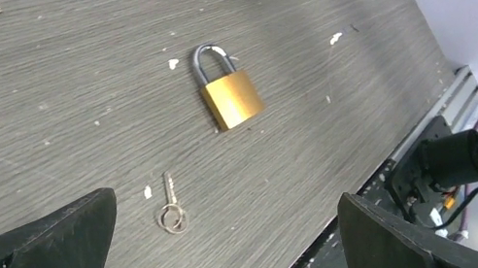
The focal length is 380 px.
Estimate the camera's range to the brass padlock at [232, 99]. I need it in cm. ~30.4 cm.
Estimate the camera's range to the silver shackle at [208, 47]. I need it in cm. ~32.2 cm.
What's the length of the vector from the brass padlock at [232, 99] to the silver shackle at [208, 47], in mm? ~54 mm.
